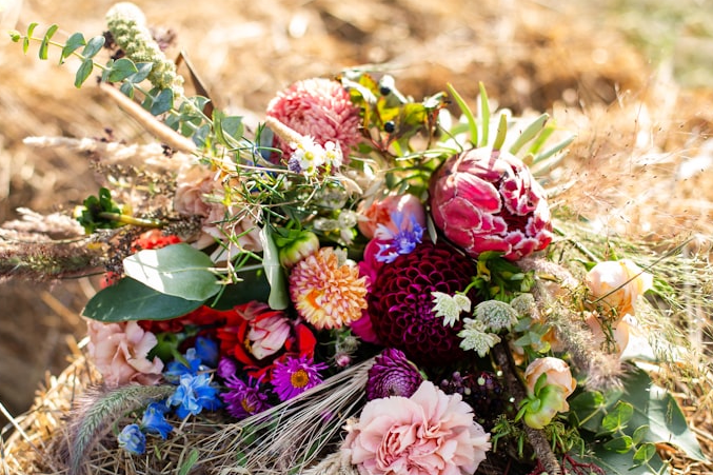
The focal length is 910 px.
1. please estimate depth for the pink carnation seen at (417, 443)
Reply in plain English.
From where the picture was taken, the pink carnation seen at (417, 443) is about 19.1 in away.
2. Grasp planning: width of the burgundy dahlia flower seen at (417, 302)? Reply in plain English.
In reality, the burgundy dahlia flower seen at (417, 302) is 2.6 in wide.
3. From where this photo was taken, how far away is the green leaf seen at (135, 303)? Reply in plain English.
The green leaf seen at (135, 303) has a depth from the camera of 20.8 in.
